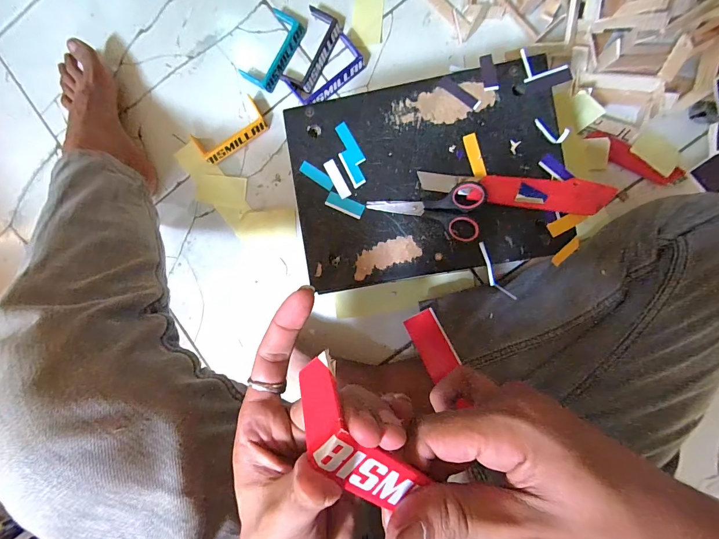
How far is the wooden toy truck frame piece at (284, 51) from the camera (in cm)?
51.2
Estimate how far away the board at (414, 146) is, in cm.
35.9
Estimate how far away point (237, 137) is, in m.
0.517
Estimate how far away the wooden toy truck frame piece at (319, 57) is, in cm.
50.5
